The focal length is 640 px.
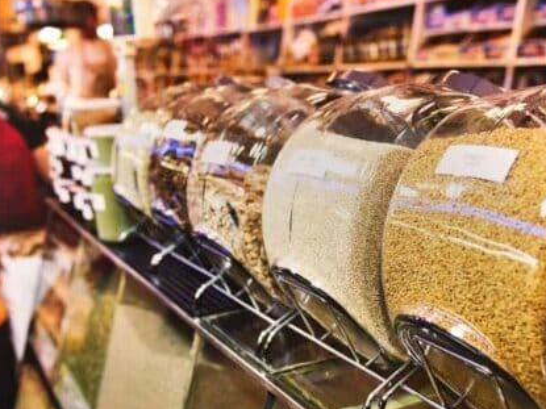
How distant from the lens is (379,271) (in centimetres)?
73

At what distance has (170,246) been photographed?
4.20 feet

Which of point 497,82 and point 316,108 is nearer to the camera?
point 316,108

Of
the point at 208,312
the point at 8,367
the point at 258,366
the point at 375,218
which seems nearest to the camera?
the point at 375,218

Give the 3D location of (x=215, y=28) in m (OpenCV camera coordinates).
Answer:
(-0.49, -1.50, 5.42)

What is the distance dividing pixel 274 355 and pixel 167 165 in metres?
0.41

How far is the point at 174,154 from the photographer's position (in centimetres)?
114

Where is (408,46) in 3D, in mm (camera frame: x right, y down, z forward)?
(768, -896, 3646)

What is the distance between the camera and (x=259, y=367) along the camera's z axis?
2.95 feet

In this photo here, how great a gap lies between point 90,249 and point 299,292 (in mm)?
1277

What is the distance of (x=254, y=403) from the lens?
1111 millimetres

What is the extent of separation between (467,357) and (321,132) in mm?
368

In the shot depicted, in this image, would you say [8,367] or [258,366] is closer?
[258,366]

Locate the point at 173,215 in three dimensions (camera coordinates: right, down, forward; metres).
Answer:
(-0.18, 0.02, 1.16)

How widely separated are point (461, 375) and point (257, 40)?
15.4 ft

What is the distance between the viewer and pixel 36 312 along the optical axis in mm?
2499

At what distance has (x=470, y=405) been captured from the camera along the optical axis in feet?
2.16

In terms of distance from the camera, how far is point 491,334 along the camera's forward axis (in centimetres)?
55

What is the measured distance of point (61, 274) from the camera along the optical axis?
7.28 ft

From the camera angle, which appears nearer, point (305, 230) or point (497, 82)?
point (305, 230)

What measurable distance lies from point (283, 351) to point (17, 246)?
2.30 metres

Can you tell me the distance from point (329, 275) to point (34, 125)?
2.65 m

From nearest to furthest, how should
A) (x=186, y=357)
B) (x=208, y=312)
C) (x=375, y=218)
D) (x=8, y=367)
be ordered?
(x=375, y=218) < (x=208, y=312) < (x=186, y=357) < (x=8, y=367)
